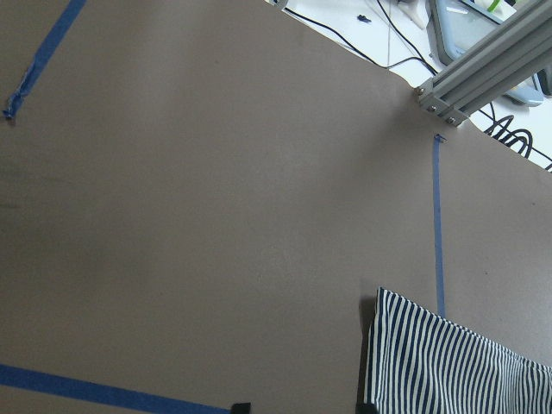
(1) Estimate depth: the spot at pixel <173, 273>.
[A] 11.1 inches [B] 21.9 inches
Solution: A
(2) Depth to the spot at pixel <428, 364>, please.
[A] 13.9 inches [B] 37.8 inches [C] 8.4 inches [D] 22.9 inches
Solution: A
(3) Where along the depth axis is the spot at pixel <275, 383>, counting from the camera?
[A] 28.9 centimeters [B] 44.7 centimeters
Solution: A
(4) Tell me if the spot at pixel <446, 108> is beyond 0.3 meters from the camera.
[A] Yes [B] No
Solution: A
